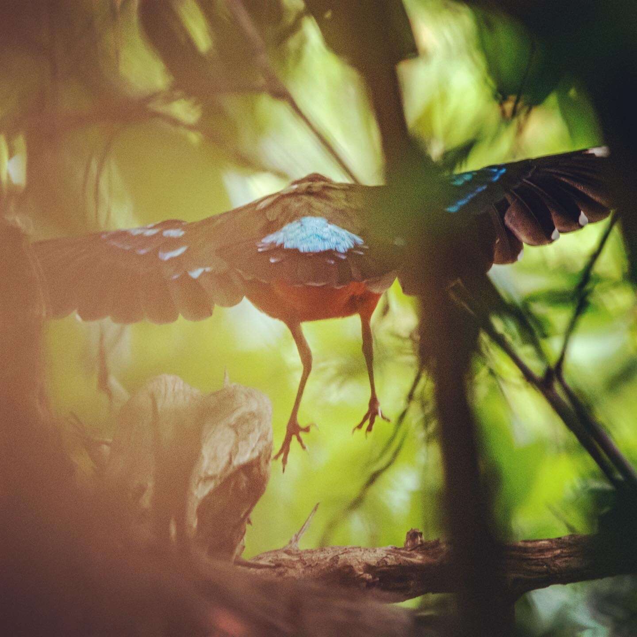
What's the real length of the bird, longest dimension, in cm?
It's about 28.0 cm long.
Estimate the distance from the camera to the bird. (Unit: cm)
It's 43.7 cm away.
